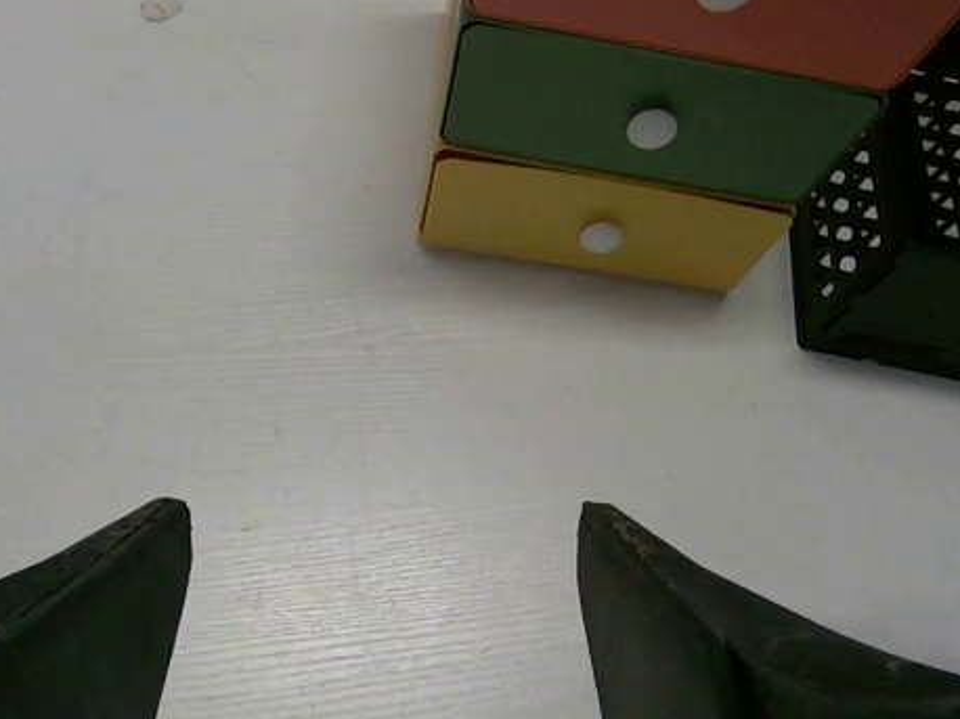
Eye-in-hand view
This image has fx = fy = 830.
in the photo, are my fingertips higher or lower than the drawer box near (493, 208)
Lower
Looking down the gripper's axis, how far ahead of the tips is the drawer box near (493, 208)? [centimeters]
Approximately 27.6cm
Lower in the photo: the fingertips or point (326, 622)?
Point (326, 622)
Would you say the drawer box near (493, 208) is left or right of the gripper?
Right
